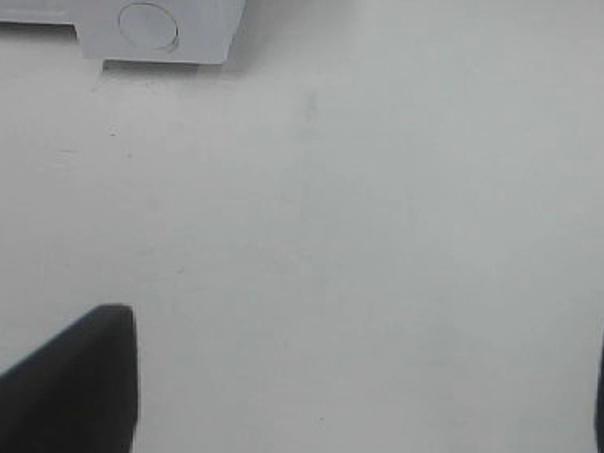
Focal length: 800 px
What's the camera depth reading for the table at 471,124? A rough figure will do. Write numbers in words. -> Fifty centimetres
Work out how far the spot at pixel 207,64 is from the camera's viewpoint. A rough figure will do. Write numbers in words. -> Fifty-four centimetres
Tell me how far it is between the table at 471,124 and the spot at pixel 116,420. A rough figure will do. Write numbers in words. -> Forty-two centimetres
